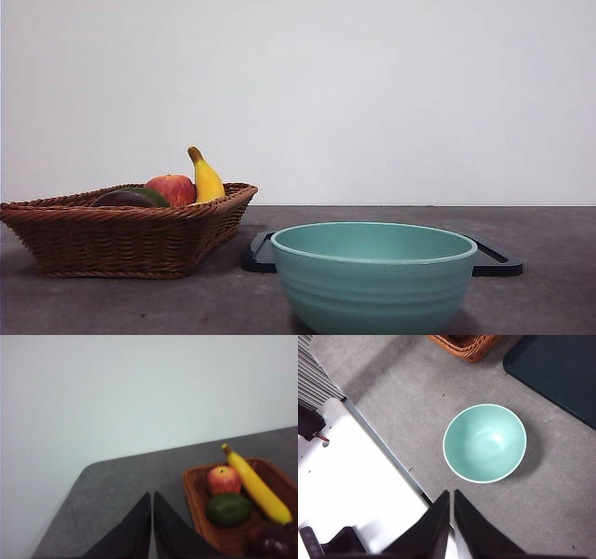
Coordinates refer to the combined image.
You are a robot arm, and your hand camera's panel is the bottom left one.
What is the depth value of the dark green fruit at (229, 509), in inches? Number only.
14.3
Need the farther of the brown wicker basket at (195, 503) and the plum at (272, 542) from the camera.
brown wicker basket
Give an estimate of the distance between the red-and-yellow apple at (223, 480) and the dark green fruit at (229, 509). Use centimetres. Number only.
6.6
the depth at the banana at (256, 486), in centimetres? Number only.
40.8
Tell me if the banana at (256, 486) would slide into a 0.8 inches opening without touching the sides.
no
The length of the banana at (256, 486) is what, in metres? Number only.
0.176
